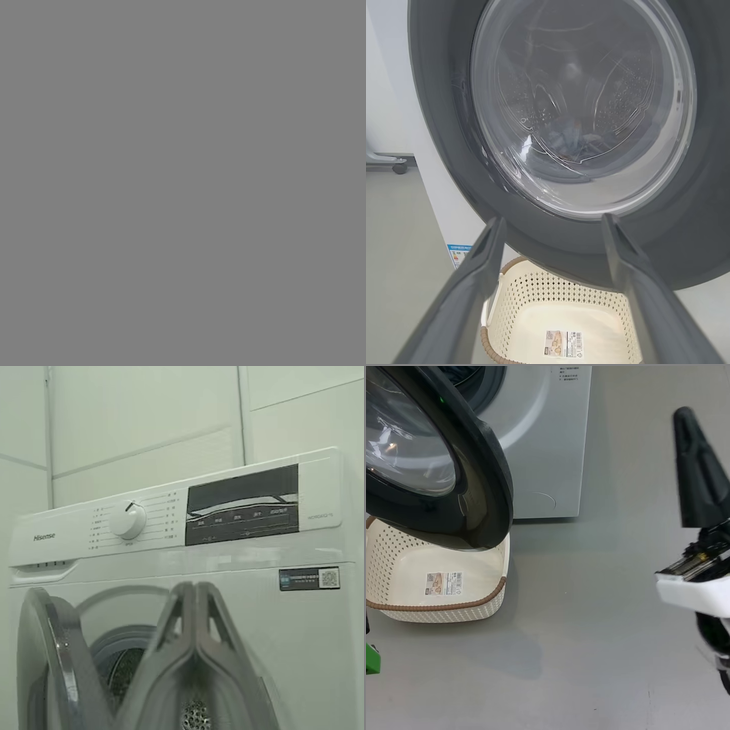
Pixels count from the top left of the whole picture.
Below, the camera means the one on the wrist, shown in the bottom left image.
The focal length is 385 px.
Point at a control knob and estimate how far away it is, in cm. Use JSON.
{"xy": [128, 518], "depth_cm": 55.0}
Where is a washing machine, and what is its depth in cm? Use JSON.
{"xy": [290, 636], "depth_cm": 41.9}
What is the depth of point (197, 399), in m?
1.283
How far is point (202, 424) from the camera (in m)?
1.276
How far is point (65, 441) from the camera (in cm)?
163.7
